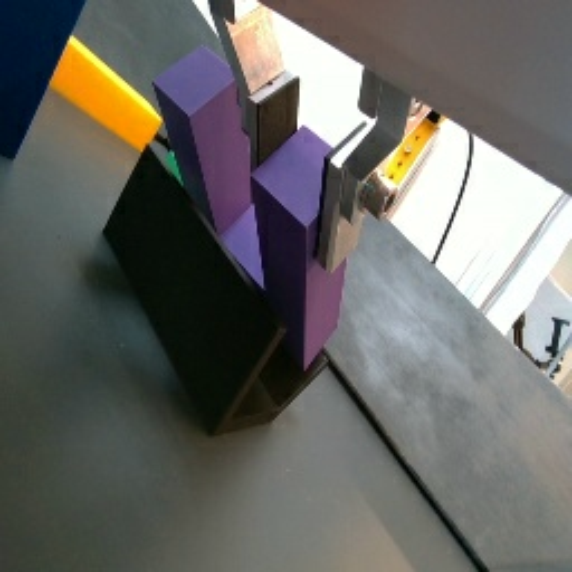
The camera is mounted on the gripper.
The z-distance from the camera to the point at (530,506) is 12.7 in.
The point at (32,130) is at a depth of 9.0 in.
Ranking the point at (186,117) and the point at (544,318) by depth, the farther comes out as the point at (544,318).
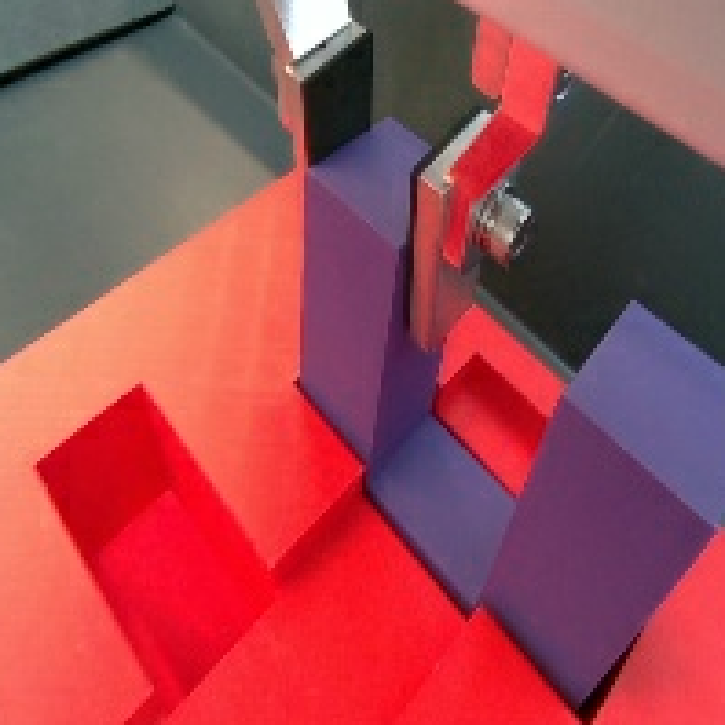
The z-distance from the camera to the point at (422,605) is 6.0 in.
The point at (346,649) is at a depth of 5.7 in.
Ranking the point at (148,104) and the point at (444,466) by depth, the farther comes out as the point at (148,104).
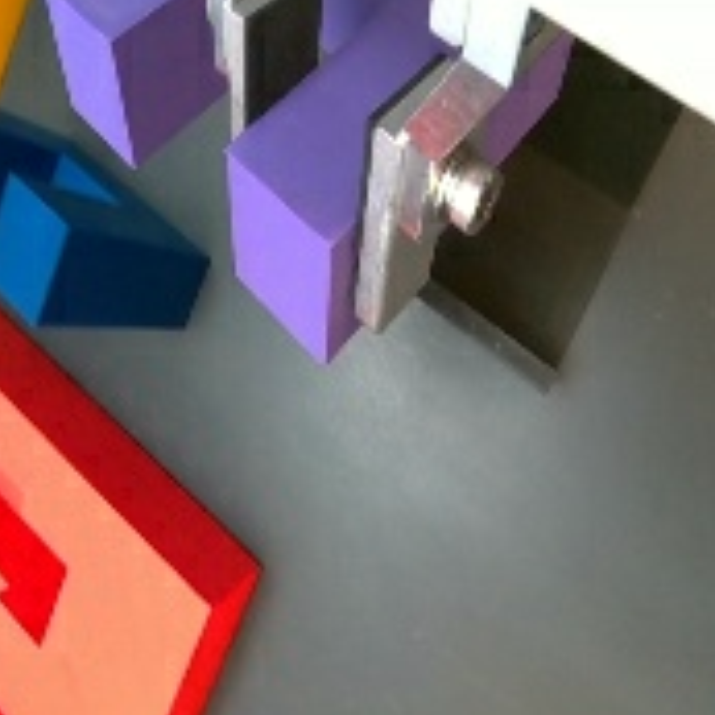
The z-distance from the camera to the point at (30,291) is 8.4 in.
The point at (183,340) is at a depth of 12.2 in.
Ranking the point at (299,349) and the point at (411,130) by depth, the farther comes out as the point at (299,349).
